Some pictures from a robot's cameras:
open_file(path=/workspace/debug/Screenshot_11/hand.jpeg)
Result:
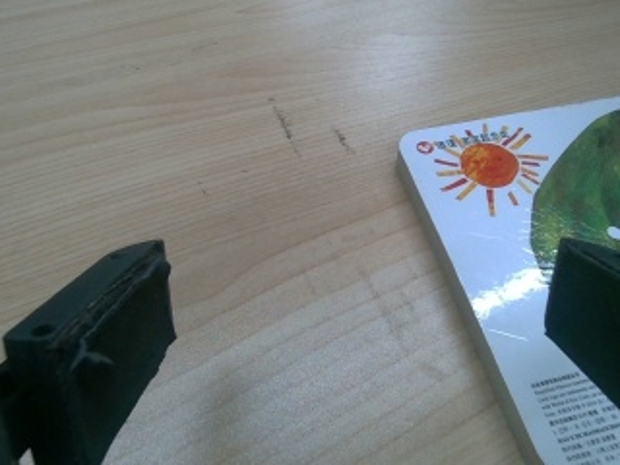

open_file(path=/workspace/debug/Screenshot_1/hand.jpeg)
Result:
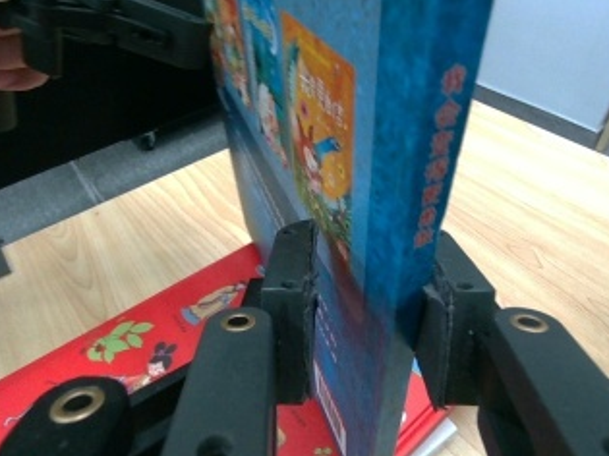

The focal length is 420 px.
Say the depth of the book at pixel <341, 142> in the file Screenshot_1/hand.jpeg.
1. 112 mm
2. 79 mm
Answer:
2. 79 mm
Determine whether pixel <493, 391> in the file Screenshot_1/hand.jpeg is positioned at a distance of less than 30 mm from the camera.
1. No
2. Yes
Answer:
1. No
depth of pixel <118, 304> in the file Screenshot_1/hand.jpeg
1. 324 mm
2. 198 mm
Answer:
1. 324 mm
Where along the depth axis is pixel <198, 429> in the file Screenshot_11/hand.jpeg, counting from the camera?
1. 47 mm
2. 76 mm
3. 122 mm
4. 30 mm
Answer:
3. 122 mm
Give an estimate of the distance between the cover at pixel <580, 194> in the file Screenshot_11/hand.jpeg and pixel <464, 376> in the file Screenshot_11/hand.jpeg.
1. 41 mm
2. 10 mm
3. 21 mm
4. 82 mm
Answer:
4. 82 mm
